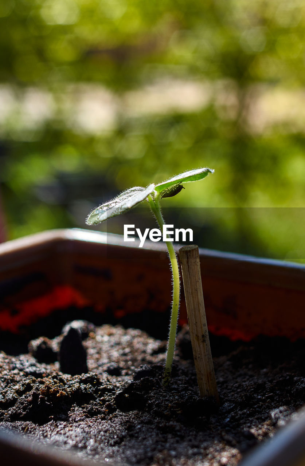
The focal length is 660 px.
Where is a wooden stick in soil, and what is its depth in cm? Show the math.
Pixel: (197, 320)
Edge pixels: (187, 246), (208, 395)
Size in the image = √((208 - 187)² + (395 - 246)²) = 150 px
True size ≈ 5.3 cm
Depth = focal length · true size / size in the image = 660 · 5.3 / 150 = 23.3 cm
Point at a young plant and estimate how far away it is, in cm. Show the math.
Pixel: (155, 206)
Edge pixels: (147, 186), (168, 382)
Size in the image = √((168 - 147)² + (382 - 186)²) = 197 px
True size ≈ 6.7 cm
Depth = focal length · true size / size in the image = 660 · 6.7 / 197 = 22.4 cm
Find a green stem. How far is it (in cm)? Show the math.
Pixel: (175, 291)
Edge pixels: (156, 194), (168, 383)
Size in the image = √((168 - 156)² + (383 - 194)²) = 189 px
True size ≈ 6.7 cm
Depth = focal length · true size / size in the image = 660 · 6.7 / 189 = 23.4 cm
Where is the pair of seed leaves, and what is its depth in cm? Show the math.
Pixel: (141, 194)
Edge pixels: (86, 220), (212, 169)
Size in the image = √((212 - 86)² + (220 - 169)²) = 136 px
True size ≈ 4.5 cm
Depth = focal length · true size / size in the image = 660 · 4.5 / 136 = 21.8 cm
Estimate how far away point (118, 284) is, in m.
0.328
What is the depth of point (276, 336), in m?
0.283
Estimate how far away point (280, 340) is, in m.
0.279
